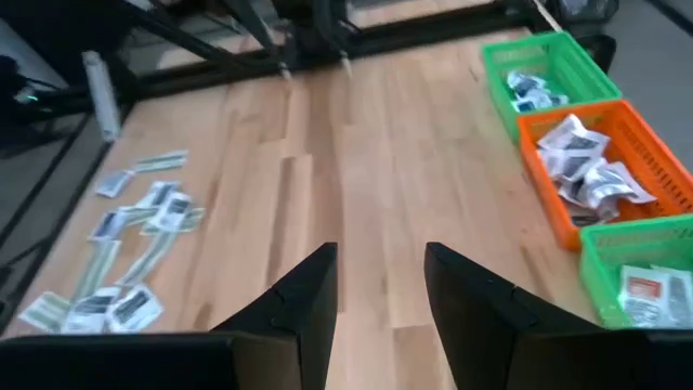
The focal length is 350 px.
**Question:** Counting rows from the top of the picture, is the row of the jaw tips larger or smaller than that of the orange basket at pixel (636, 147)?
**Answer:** larger

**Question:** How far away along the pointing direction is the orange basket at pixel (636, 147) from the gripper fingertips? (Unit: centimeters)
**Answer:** approximately 25.0 centimeters

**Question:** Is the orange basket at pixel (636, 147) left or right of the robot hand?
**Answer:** right

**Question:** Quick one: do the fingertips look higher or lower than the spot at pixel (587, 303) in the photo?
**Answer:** higher

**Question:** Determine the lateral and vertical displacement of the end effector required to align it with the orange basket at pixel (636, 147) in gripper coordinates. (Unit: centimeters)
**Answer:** right 27.5 centimeters and down 2.3 centimeters

